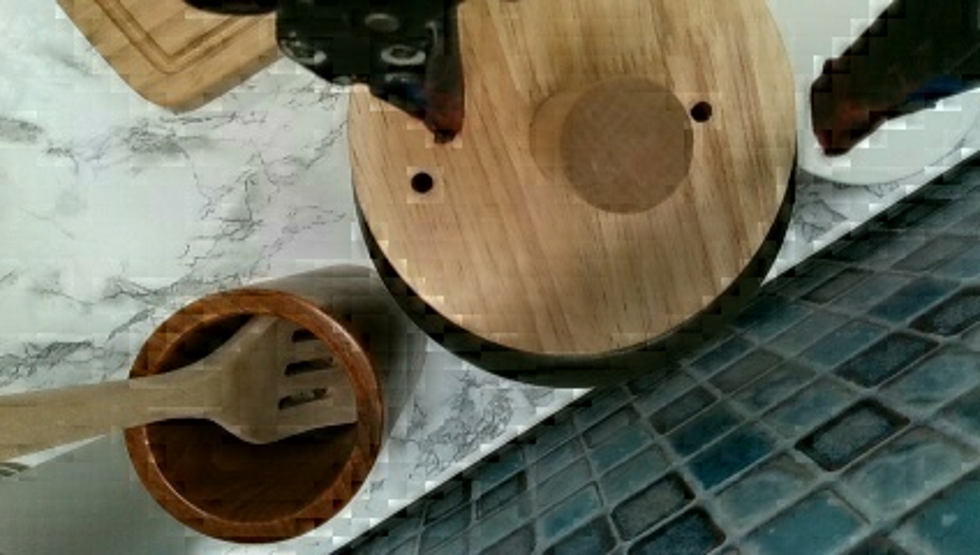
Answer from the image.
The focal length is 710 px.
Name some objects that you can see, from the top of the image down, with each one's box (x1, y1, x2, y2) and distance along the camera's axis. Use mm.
1. wooden cutting board: [58, 0, 280, 111], 365 mm
2. round wooden lid: [349, 0, 795, 356], 165 mm
3. white plate: [770, 0, 980, 185], 333 mm
4. brown wooden cup: [125, 266, 425, 543], 272 mm
5. wooden slotted spatula: [0, 317, 356, 460], 302 mm

